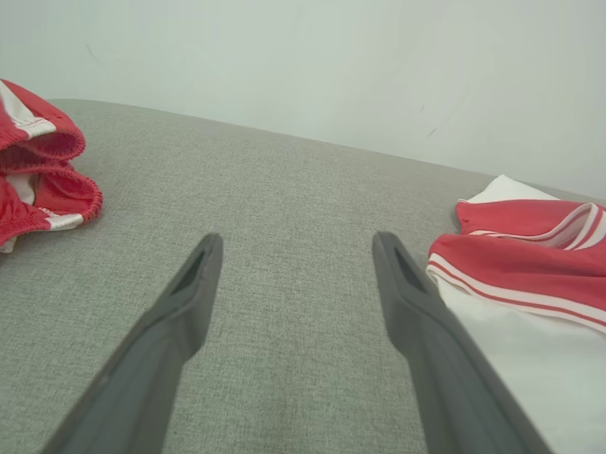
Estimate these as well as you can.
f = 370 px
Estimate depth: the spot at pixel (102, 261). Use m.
0.231 m

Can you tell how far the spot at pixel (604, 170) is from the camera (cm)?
70.1 cm

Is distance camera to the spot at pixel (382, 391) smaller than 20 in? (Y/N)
Y

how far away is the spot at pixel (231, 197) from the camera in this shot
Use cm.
31.0 cm

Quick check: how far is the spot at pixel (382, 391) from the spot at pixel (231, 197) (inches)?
7.5 in

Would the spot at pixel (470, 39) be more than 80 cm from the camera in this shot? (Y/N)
N

